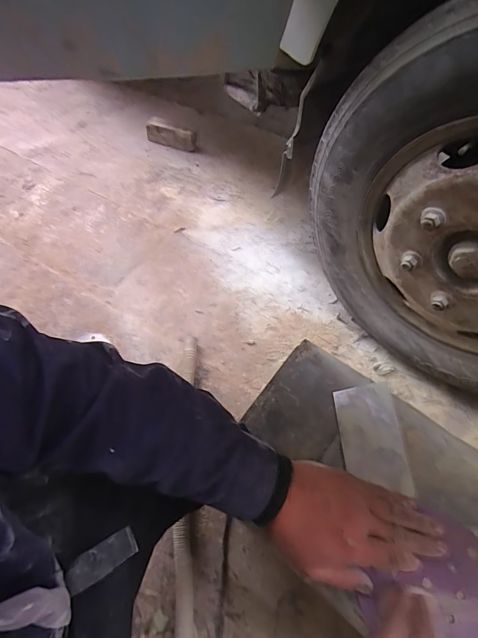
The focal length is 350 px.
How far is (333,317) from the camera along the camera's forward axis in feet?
3.131

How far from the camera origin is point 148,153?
5.131 feet

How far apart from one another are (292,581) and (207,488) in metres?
0.485

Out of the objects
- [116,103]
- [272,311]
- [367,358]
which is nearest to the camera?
[367,358]

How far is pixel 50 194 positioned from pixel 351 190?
1.155 m

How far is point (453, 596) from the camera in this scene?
0.363 metres

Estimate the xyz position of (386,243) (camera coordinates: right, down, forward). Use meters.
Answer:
(0.288, -0.148, 0.690)

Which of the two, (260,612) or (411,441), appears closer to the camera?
(411,441)

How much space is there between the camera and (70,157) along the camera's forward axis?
1.515 metres

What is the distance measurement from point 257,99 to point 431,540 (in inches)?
38.11

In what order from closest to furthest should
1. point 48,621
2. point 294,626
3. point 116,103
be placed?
point 48,621
point 294,626
point 116,103

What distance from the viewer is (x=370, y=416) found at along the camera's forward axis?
17.74 inches

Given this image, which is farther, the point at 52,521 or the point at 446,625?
the point at 52,521

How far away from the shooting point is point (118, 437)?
31.0 centimetres

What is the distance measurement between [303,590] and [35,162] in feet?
5.684

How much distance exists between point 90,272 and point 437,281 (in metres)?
0.944

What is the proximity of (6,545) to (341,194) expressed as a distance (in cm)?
73.2

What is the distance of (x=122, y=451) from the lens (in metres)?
0.313

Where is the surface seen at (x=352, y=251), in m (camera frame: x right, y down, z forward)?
(0.253, -0.152, 0.790)

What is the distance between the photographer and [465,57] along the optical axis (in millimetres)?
456

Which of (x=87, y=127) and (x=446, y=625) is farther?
(x=87, y=127)

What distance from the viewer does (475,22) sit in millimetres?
434

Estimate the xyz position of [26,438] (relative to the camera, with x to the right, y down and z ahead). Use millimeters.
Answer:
(-154, 87, 256)
